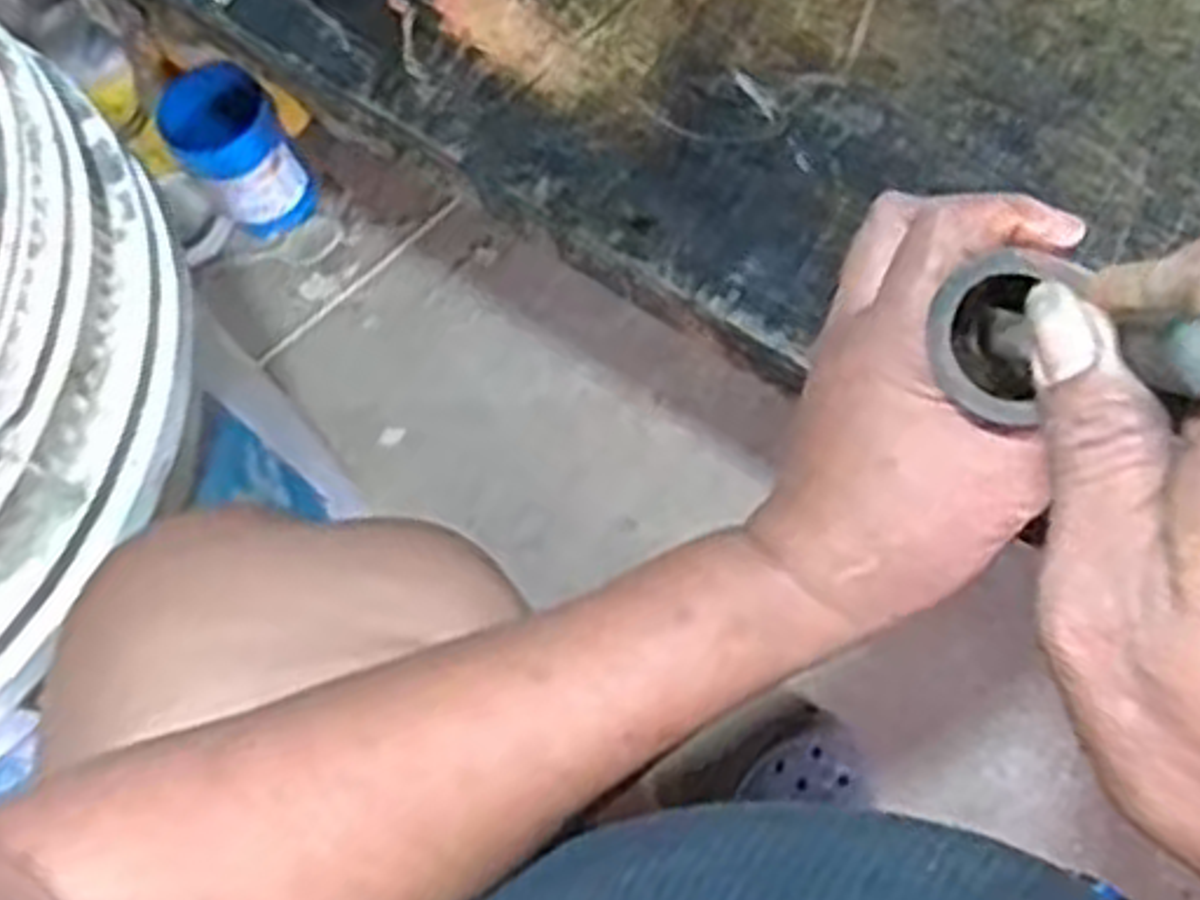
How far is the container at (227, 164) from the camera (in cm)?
122.2
